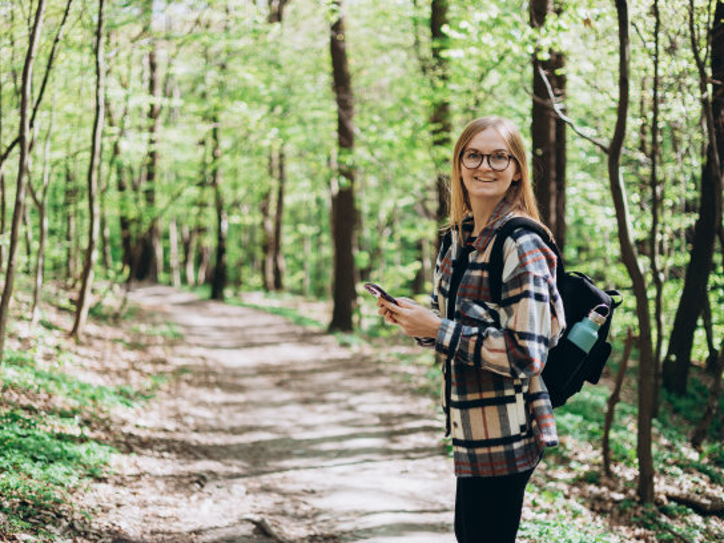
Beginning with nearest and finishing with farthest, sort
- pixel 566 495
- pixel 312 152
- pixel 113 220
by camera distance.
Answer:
pixel 566 495
pixel 312 152
pixel 113 220

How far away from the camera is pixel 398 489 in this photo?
535cm

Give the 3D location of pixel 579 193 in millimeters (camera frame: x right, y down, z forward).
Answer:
(4525, -1620, 11978)

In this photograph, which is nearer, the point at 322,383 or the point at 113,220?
the point at 322,383

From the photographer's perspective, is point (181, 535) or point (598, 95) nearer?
point (181, 535)

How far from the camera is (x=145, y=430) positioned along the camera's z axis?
6.57 m

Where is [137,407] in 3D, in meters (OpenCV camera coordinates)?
(-2.83, 1.72, 7.22)

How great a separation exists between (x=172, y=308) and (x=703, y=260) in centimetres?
1501

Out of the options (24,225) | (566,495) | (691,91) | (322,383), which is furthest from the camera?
(24,225)

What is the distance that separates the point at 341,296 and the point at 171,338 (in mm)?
4114

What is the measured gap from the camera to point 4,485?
3978mm

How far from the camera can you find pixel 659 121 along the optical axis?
8038 mm

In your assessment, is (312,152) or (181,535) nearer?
(181,535)

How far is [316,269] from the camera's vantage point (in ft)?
140

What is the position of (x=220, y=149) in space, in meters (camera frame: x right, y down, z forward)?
(-4.50, -3.87, 18.19)

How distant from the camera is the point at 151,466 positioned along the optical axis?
5.59 m

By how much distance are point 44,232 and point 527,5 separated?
8060 millimetres

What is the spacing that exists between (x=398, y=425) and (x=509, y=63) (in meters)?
6.24

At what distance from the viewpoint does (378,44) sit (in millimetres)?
15886

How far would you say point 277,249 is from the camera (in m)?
25.2

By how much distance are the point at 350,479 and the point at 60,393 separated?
136 inches

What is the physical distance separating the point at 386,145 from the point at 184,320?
26.6ft

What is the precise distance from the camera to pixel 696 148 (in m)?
11.4
